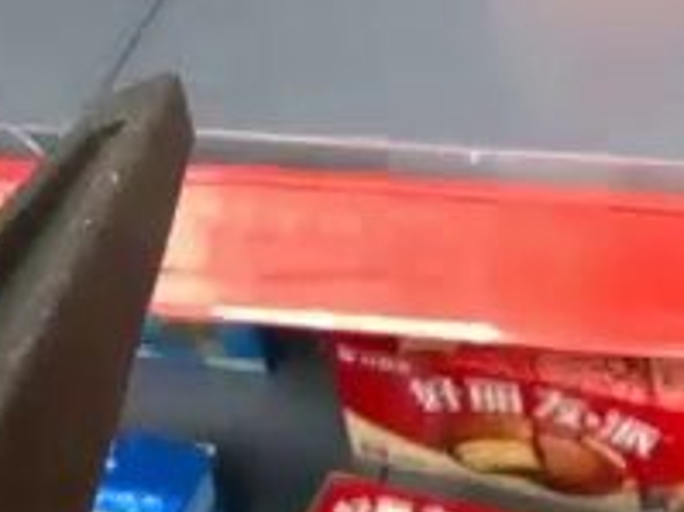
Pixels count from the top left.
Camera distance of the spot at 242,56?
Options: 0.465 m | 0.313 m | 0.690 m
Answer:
0.313 m
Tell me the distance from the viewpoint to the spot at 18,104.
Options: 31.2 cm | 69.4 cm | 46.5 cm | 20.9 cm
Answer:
31.2 cm
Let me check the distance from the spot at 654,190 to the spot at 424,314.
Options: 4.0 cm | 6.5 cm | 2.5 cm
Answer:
6.5 cm
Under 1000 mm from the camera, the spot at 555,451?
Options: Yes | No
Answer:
Yes
